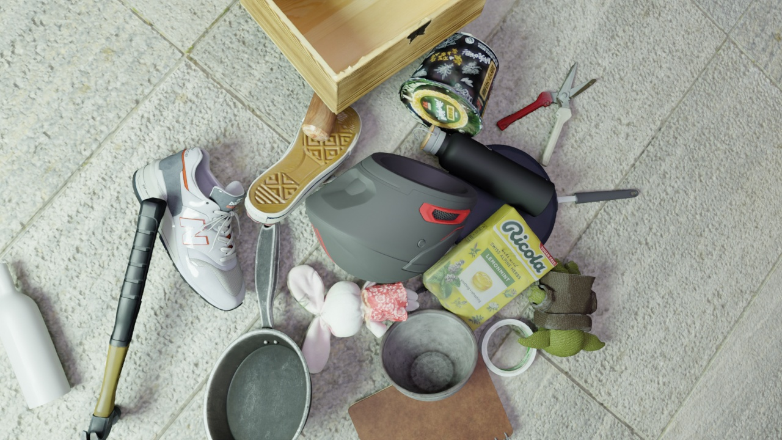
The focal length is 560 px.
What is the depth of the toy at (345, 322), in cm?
83.2
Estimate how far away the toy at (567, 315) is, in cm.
89.8
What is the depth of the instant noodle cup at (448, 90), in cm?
85.5
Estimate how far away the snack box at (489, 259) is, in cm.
86.5
